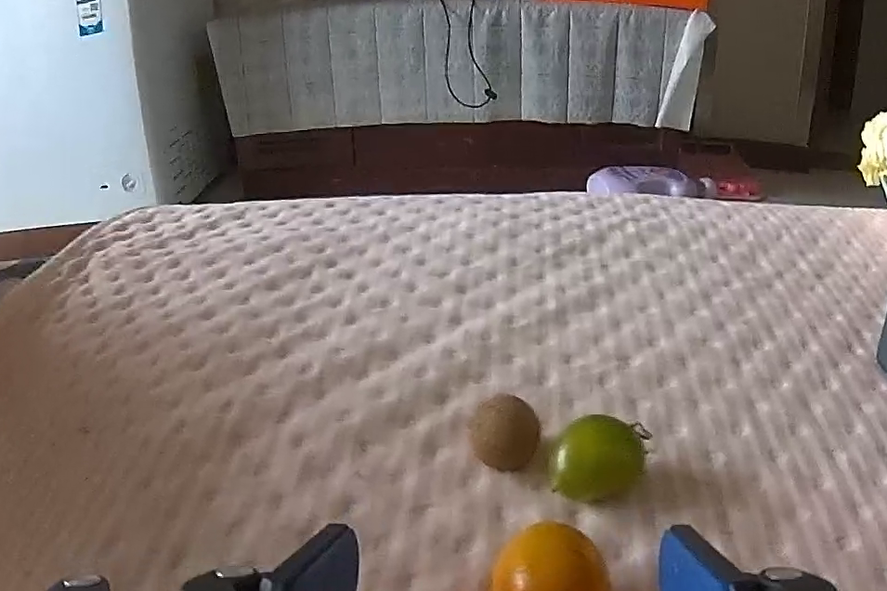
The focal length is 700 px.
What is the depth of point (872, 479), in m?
0.234
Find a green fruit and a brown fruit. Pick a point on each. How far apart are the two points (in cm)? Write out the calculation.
Green fruit: pixel (596, 462), depth ≈ 21.7 cm
Brown fruit: pixel (503, 425), depth ≈ 23.3 cm
Offset across the image ≈ 3.1 cm
Depth offset = 23.3 - 21.7 = 1.6 cm
Total distance = sqrt(offset across the image^2 + depth offset^2) = sqrt(3.1^2 + 1.6^2) = 3.5 cm
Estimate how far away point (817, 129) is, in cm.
201.6
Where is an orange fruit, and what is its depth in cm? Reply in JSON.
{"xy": [550, 580], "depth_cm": 16.1}
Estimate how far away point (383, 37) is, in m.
1.496
